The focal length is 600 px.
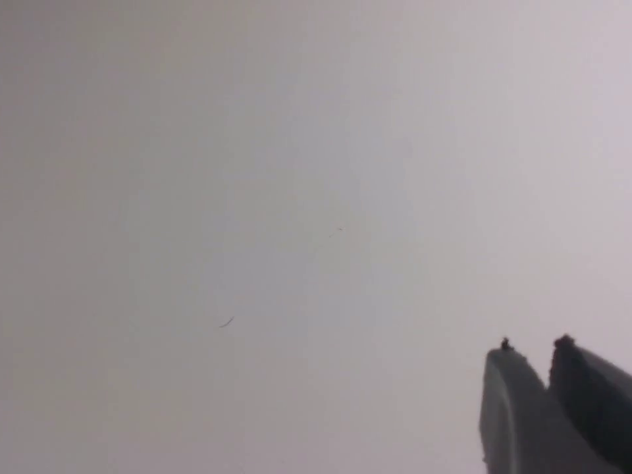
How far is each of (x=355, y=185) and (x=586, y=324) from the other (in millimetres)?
208

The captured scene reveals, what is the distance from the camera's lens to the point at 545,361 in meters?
0.465

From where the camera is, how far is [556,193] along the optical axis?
47.3 centimetres

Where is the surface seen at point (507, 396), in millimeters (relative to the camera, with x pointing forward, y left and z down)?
(94, -30, 25)

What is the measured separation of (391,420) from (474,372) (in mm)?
74

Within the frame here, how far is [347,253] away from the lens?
0.463 meters

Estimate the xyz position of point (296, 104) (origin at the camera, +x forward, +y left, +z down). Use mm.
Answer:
(469, 15, -104)

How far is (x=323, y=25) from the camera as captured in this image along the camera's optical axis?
18.64 inches

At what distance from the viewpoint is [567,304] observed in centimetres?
46.8

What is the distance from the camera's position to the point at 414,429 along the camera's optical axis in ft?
1.501

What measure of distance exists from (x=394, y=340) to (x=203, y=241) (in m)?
0.166

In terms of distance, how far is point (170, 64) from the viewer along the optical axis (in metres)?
0.467

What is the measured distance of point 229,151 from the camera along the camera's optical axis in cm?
46.4

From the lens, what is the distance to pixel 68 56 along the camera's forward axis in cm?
46.4

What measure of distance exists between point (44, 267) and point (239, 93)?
0.659 ft

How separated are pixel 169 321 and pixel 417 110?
25.3 cm

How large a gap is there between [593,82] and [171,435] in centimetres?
42.6

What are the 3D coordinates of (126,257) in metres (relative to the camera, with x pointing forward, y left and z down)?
(0.455, 0.145, 0.016)
